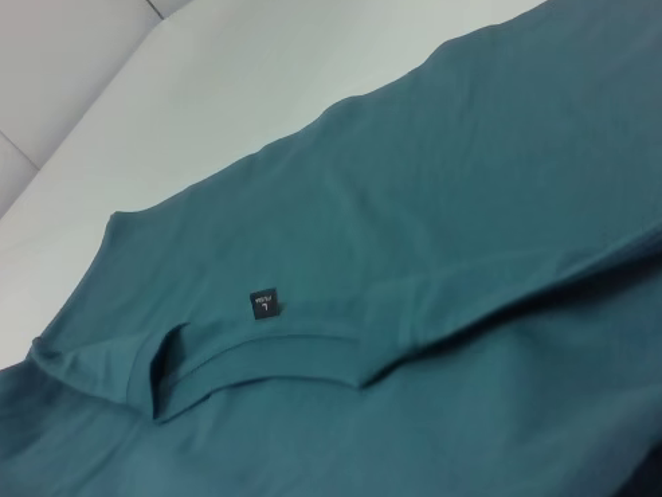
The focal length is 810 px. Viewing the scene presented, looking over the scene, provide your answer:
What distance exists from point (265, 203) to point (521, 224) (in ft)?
0.759

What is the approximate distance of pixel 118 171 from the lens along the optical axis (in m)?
0.883

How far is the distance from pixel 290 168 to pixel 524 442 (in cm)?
33.7

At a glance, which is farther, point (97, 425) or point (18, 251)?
point (18, 251)

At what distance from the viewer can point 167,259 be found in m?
0.607

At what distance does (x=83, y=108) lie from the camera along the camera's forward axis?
1261 mm

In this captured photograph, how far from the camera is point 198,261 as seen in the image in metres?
0.567

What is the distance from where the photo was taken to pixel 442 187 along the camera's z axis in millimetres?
437

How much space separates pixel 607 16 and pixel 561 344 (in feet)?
0.755

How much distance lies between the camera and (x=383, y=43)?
65.2 cm

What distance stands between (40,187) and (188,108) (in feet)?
0.989

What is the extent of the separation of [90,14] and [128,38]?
7.3 cm

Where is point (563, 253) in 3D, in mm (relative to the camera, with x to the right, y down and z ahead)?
(96, 2, 340)

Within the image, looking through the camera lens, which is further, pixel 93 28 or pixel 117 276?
pixel 93 28

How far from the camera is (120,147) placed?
0.960 meters

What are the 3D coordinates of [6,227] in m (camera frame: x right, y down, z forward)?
(-0.415, -0.027, 1.035)

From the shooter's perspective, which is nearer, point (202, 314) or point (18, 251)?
point (202, 314)

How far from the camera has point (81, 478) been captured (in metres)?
0.442

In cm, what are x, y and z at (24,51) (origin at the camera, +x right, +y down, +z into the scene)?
(-45.0, -28.9, 119.3)

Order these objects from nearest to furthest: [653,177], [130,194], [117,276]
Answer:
[653,177] < [117,276] < [130,194]

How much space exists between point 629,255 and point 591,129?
0.097 meters

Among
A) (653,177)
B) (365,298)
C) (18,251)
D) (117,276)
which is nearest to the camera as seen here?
(653,177)

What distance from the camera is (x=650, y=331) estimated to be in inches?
11.66
